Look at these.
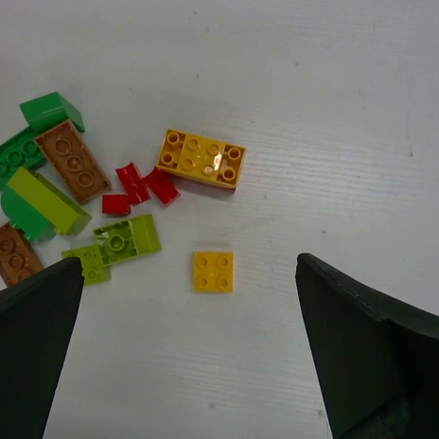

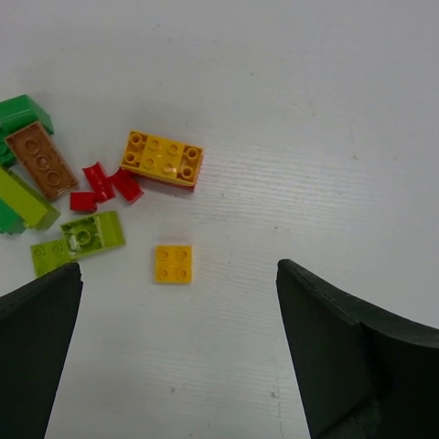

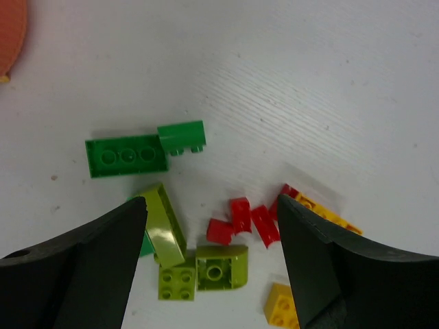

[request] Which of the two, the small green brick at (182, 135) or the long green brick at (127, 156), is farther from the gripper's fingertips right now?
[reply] The long green brick
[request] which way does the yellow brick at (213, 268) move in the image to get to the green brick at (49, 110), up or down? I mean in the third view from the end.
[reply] Up
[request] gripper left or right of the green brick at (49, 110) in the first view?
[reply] Right
